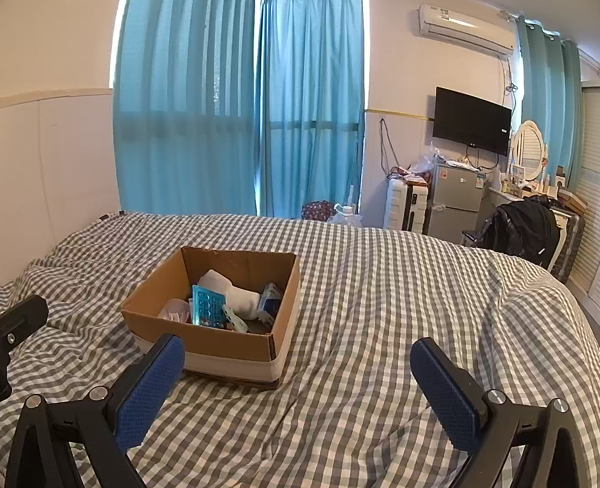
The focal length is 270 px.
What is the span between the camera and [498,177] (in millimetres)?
1712

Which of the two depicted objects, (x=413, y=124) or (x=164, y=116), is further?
(x=413, y=124)

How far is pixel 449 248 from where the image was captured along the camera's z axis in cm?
63.1

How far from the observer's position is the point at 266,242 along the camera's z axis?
64.7cm

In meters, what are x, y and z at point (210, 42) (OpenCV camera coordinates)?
(-0.534, -1.233, 1.253)

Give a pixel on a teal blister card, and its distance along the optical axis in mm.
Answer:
[207, 306], 373 mm

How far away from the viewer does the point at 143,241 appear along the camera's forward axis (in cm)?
67.1

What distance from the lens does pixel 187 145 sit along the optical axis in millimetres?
1315

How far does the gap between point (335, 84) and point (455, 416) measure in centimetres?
242.5

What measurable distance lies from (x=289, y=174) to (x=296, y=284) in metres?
2.092

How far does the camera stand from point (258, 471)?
0.206 meters

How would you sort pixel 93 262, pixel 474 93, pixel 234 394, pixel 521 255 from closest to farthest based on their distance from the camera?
1. pixel 234 394
2. pixel 93 262
3. pixel 521 255
4. pixel 474 93

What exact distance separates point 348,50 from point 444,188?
54.74 inches

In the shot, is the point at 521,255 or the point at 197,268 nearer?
the point at 197,268

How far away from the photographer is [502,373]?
0.228 metres

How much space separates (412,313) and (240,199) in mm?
1858

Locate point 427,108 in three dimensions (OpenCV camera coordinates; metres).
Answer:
(1.019, -1.099, 1.820)

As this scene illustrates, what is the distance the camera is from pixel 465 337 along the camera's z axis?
0.363 metres
